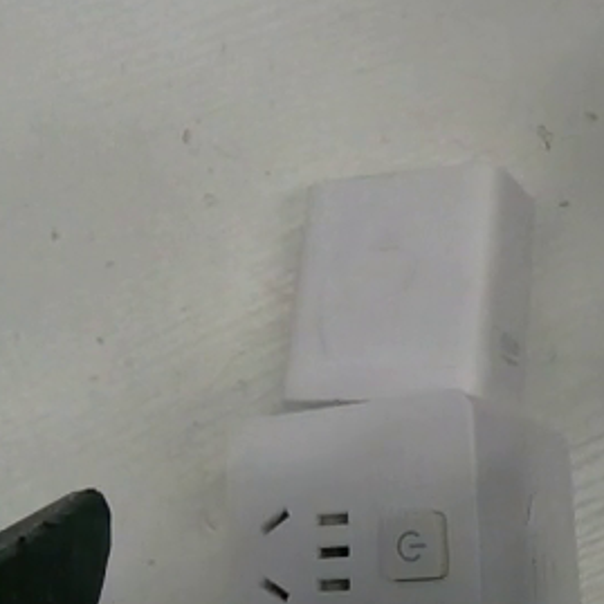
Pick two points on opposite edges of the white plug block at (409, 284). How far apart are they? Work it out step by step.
Physical size: about 5.5 cm
Edges: (299, 284), (528, 284)
Size in pixels = 528 - 299 = 229 px
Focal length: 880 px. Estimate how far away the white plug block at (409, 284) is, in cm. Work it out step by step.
Distance = focal length * physical size / size in pixels = 880 * 5.5 / 229 = 21.1 cm
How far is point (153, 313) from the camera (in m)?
0.236
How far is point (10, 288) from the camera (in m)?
0.231
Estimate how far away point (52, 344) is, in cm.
23.2
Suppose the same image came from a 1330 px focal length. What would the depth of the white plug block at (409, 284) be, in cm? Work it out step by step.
Distance = focal length * physical size / size in pixels = 1330 * 5.5 / 229 = 31.9 cm
